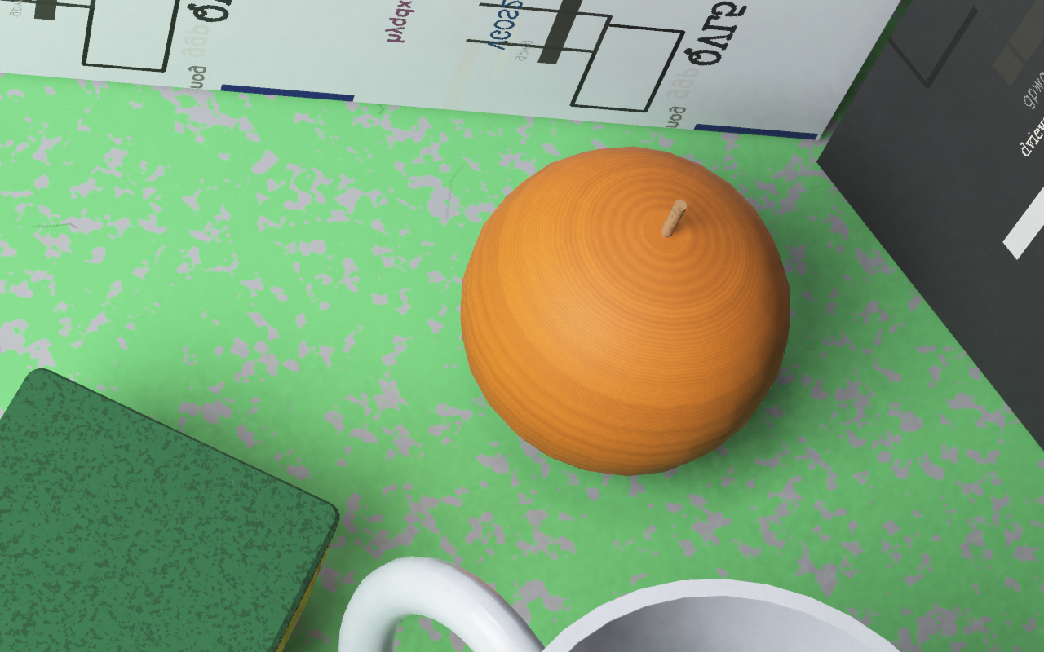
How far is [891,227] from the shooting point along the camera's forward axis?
1.978 ft

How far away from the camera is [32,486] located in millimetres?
486

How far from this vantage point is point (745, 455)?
573 millimetres

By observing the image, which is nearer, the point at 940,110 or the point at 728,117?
the point at 940,110

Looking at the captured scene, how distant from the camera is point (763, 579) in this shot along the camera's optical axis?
1.831 ft

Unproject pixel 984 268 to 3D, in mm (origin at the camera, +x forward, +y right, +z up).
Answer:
(580, 103, 13)

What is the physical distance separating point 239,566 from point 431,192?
0.424 feet

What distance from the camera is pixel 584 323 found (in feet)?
1.683

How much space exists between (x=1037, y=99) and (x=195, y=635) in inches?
8.15

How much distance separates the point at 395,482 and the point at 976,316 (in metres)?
0.140

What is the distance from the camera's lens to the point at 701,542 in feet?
1.834

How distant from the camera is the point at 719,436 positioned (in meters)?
0.533

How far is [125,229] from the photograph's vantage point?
1.853ft

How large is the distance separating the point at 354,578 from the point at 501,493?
3.9 cm

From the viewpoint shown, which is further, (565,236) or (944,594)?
(944,594)

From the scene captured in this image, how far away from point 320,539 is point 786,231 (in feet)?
0.530

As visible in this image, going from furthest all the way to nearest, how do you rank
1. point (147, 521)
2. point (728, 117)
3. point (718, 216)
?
point (728, 117)
point (718, 216)
point (147, 521)

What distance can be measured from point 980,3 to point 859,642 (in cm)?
17.4

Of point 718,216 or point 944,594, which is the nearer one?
point 718,216

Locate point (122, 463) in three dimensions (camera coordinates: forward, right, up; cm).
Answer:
(49.3, -7.6, -2.6)

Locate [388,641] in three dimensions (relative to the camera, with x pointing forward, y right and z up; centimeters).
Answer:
(46.6, -2.4, -5.7)

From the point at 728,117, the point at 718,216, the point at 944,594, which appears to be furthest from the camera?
the point at 728,117

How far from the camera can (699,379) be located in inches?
20.36
